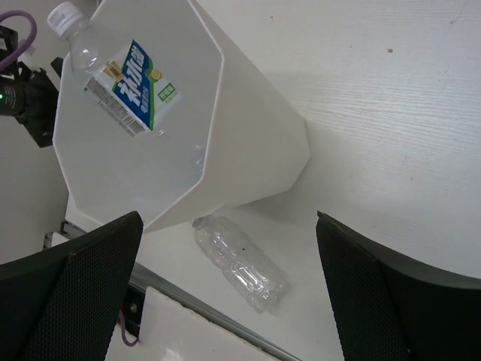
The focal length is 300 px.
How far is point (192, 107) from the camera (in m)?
0.309
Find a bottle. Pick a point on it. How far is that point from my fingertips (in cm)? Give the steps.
Where the fingertips would meet: at (228, 217), depth ~ 14.9 cm
Bottle: at (228, 246), depth ~ 52.0 cm
Forward = object depth - fingertip depth = 52.0 - 14.9 = 37.1 cm
Right of the fingertips ~ -1.6 cm
Down from the fingertips ~ 9.1 cm
Total distance = sqrt(forward**2 + right**2 + down**2) = sqrt(37.1**2 + (-1.6)**2 + 9.1**2) = 38.2 cm
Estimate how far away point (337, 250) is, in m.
0.116
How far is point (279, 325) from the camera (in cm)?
47.9
